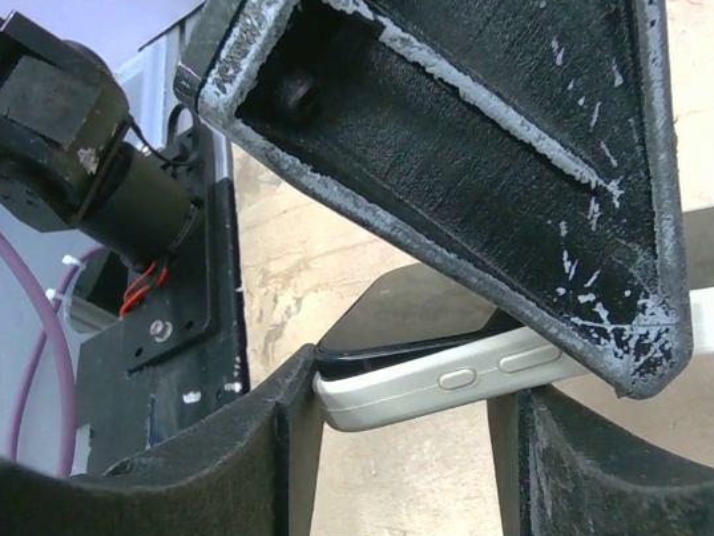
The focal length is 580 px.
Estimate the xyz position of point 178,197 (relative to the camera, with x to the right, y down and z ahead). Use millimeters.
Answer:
(-114, -45, 390)

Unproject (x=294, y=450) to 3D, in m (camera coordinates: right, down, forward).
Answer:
(-0.009, 0.026, 0.082)

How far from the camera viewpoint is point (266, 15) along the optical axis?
73 mm

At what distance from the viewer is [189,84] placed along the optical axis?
0.079 metres

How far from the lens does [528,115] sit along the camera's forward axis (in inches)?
3.11

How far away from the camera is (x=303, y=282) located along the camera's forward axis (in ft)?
1.098

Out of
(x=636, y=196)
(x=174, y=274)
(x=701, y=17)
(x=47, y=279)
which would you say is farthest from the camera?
(x=47, y=279)

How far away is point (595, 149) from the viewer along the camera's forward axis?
0.079 metres

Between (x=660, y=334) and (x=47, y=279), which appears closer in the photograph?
(x=660, y=334)

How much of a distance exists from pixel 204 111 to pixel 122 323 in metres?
0.341

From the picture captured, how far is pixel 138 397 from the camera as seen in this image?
0.352 meters

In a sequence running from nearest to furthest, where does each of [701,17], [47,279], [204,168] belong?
[701,17], [204,168], [47,279]

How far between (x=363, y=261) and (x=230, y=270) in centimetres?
9.8

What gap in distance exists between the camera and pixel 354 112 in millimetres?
83

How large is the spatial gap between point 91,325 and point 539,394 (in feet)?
1.264

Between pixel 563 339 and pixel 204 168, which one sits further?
pixel 204 168

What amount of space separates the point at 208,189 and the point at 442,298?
0.317 meters

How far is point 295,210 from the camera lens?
371 millimetres

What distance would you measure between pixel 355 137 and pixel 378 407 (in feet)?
0.165

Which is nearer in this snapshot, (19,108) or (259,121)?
(259,121)

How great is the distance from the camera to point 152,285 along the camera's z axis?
0.388m

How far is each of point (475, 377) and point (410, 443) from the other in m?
0.157

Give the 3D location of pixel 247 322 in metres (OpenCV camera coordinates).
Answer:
(-0.062, 0.032, 0.343)
